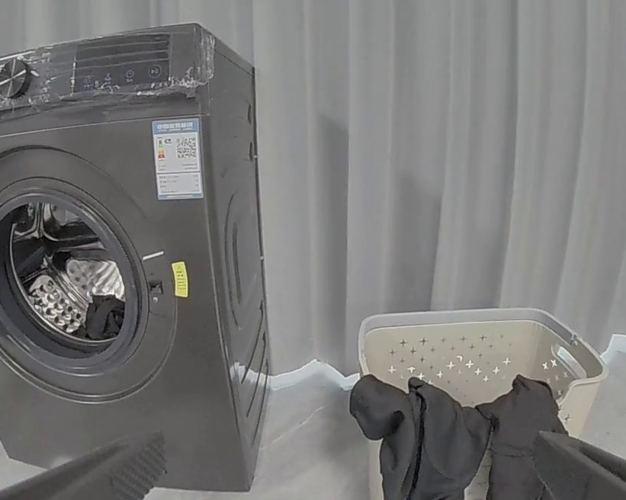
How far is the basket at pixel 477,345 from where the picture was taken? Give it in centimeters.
74.4 cm
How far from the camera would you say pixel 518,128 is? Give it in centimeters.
86.9 cm
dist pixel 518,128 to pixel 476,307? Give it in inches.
19.5 in
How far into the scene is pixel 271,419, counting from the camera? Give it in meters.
0.977 m
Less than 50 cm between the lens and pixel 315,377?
Nope
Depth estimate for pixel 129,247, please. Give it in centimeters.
58.6 cm
